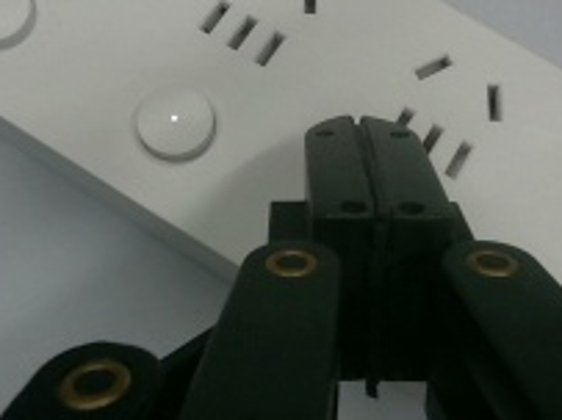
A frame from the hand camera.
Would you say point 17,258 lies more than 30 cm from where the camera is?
No.

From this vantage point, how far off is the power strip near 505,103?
Around 11.4 cm.

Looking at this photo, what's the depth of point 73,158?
Around 11.1 cm.

